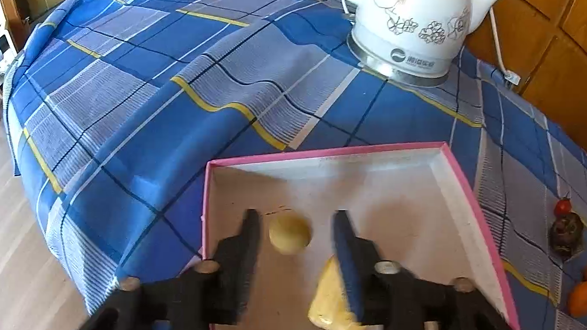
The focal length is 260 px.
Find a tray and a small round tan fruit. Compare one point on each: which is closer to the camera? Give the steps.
Tray: pixel (407, 198), depth ~ 19.1 cm
Small round tan fruit: pixel (288, 228), depth ~ 14.7 cm
Depths: 14.7 < 19.1
Closer to the camera: small round tan fruit
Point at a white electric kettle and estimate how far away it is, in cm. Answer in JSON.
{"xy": [417, 7], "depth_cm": 23.0}
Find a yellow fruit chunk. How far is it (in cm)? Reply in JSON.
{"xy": [329, 310], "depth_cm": 12.0}
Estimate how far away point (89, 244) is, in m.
0.13
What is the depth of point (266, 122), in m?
0.22
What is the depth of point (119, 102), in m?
0.23
